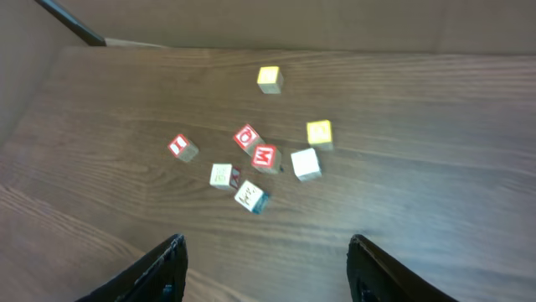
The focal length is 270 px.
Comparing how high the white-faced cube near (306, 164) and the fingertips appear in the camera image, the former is higher.
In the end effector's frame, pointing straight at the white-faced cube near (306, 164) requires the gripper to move down.
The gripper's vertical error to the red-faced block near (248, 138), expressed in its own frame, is 7.3 centimeters down.
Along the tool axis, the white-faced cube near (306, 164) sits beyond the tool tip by 23.0 centimeters.
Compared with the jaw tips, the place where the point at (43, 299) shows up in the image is lower.
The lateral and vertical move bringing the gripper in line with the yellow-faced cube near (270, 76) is 0.6 centimeters to the right and 0.1 centimeters up.
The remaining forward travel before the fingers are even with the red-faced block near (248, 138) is 28.3 centimeters.
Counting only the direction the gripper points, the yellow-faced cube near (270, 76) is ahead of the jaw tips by 34.8 centimeters.
